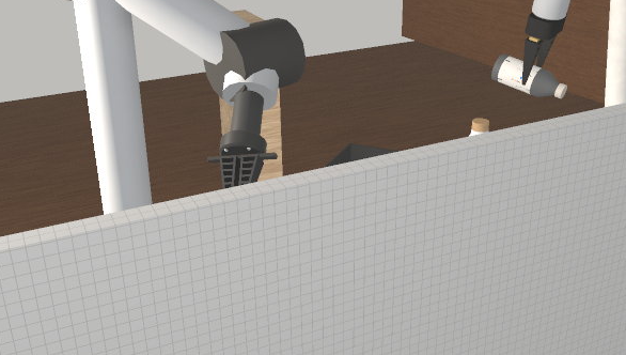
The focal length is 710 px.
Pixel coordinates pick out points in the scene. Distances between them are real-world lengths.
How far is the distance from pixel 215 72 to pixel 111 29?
0.538 ft

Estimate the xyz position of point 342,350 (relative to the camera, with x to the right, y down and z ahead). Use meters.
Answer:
(0.026, 0.155, 0.641)

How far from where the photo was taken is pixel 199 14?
101.6 cm

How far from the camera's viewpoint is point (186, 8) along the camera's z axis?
39.82 inches

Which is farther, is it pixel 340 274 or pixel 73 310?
pixel 340 274

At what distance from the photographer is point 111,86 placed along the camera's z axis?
1065 mm

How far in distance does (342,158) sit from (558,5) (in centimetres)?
57.3

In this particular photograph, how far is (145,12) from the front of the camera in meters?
1.014

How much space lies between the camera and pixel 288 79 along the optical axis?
1.082 meters

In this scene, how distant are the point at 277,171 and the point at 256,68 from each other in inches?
74.33

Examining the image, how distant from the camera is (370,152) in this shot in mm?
1679

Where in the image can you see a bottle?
[534, 81]

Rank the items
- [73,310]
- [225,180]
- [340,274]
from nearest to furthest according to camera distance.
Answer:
[73,310] < [340,274] < [225,180]

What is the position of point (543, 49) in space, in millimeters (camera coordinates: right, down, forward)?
(487, -270, 1501)

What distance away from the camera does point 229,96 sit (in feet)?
3.440

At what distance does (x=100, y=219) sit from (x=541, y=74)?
1.188 metres

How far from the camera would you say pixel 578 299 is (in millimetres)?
766
